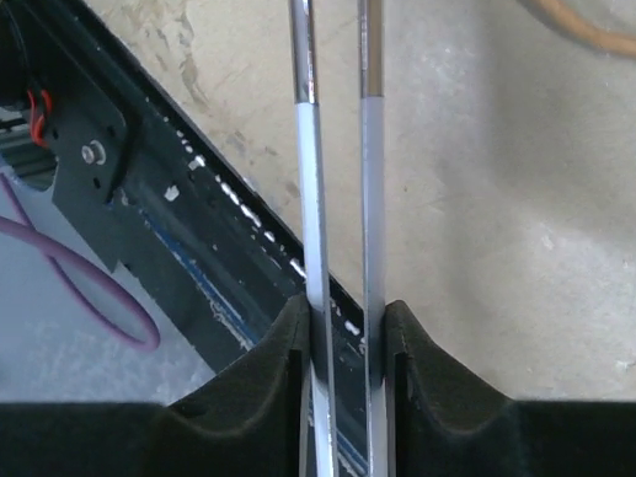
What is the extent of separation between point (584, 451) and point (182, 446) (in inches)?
1.17

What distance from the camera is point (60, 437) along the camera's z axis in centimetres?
3.4

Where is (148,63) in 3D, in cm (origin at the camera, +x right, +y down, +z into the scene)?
(-8.1, -8.4, 26.4)

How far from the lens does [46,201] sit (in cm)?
36.8

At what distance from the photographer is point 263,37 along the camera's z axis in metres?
0.215

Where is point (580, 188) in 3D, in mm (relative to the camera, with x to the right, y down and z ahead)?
(82, -16, 160)

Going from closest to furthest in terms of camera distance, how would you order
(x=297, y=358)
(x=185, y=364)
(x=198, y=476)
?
(x=198, y=476), (x=297, y=358), (x=185, y=364)

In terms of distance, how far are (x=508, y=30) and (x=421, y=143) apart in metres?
0.048

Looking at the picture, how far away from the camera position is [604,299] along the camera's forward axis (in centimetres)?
16.7

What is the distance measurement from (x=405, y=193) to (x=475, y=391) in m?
0.127

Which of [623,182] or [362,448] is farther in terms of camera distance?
[362,448]

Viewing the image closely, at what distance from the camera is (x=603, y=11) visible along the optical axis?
140 mm

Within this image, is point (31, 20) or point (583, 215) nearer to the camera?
point (583, 215)

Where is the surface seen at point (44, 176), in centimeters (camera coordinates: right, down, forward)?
(-17.7, -4.0, 35.8)

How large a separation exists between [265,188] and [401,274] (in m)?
0.075

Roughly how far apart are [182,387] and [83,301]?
3.80 inches

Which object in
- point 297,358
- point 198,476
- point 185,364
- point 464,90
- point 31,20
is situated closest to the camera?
point 198,476

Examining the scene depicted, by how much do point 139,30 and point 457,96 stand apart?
16.3 cm

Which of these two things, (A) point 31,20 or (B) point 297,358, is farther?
(A) point 31,20

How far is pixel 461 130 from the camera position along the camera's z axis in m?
0.178

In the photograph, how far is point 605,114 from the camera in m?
0.148

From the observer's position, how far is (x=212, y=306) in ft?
0.960

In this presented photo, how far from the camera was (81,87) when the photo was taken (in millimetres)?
283
